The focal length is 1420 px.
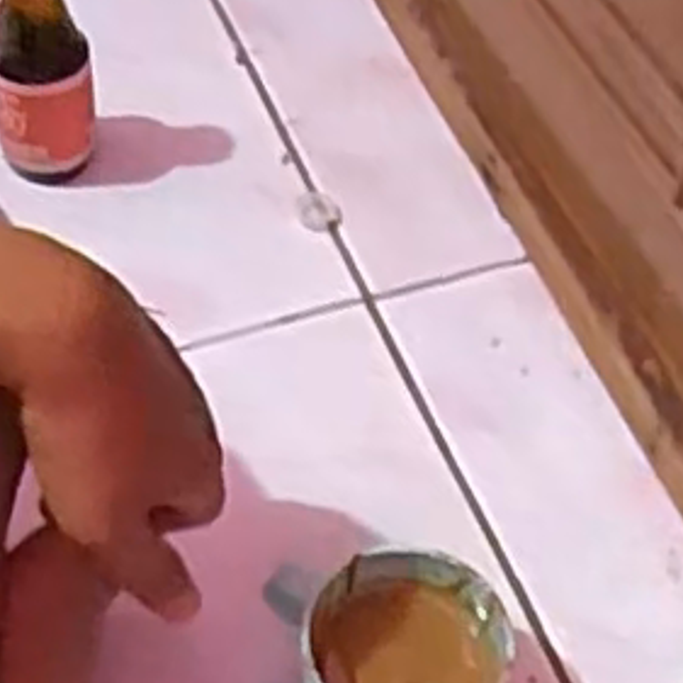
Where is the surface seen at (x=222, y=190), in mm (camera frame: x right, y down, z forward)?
(-66, -84, 789)

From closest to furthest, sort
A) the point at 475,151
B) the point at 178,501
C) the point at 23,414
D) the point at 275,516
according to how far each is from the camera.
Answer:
1. the point at 23,414
2. the point at 178,501
3. the point at 275,516
4. the point at 475,151

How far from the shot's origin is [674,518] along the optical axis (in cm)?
65.4

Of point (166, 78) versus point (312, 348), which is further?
point (166, 78)

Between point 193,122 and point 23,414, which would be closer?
point 23,414

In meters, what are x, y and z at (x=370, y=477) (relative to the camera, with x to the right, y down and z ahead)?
(0.014, 0.064, 0.674)

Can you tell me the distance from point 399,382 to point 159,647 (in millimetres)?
194

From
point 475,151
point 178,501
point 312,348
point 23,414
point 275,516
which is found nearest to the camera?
point 23,414

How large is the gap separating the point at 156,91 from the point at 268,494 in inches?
11.58

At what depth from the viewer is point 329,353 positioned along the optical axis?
71.5 cm

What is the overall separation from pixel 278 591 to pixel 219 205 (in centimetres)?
28.4

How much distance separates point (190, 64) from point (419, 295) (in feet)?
0.73

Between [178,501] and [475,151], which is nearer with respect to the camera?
[178,501]

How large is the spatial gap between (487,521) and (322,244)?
0.603 feet

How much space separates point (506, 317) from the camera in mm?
730

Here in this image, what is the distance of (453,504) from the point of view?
26.36 inches

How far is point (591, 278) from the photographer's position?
721 mm

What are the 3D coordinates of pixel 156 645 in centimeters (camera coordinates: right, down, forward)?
(-7.6, 12.4, 58.2)

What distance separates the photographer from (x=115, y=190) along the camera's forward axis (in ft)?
2.57

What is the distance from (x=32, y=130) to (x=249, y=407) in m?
0.21

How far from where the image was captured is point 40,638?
0.52 m

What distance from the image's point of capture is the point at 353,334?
72.2 cm

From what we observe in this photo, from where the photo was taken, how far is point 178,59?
855 mm
